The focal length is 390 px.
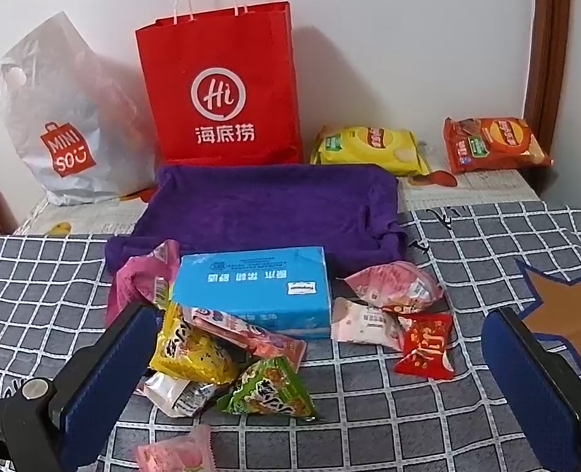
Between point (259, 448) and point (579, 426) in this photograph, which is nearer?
point (579, 426)

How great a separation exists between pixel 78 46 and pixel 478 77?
0.697m

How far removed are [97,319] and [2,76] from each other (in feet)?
1.336

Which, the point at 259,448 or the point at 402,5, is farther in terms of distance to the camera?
the point at 402,5

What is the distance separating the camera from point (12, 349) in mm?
377

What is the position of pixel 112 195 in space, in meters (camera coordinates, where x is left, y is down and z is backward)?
(0.310, -0.064, -0.627)

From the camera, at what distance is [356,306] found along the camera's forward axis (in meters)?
0.375

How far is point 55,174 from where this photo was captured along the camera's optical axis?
23.00 inches

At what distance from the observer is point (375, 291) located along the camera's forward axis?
1.228 ft

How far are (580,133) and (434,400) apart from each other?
0.545 m

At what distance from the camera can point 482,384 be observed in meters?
0.307

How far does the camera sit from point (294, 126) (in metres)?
0.566

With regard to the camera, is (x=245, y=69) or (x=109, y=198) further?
(x=109, y=198)

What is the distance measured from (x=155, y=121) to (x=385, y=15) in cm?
42.1

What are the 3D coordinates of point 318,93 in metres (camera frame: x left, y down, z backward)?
(-0.049, -0.251, -0.656)

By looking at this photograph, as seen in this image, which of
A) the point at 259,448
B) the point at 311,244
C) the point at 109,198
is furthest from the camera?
the point at 109,198

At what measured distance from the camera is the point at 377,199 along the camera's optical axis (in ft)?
1.691

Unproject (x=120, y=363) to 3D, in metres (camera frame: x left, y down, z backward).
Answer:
(0.043, 0.033, -0.089)

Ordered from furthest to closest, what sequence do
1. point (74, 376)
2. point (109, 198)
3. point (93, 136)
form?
point (109, 198) > point (93, 136) > point (74, 376)

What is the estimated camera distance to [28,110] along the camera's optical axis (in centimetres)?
49.4

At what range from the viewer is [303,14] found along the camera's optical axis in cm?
57.1

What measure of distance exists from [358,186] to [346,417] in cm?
35.1

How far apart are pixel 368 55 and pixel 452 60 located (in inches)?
6.28
